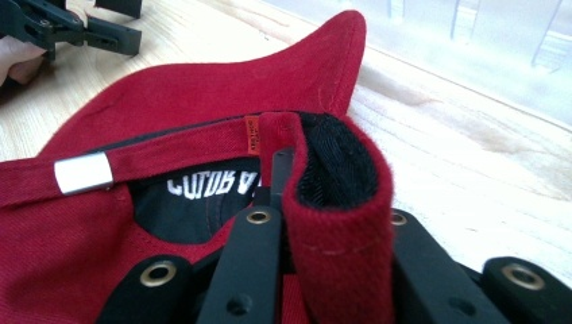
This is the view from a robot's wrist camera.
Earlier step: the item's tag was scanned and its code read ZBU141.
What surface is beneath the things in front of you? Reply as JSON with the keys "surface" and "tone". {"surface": "wood-grain tabletop", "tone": "light"}
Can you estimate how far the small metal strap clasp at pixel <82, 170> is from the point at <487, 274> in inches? 7.0 in
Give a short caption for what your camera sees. Gripper holding a red cap
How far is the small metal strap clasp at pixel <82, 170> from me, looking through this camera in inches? 6.1 in
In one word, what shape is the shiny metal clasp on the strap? Rectangular
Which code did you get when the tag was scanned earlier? The scanned tag's code was ZBU141.
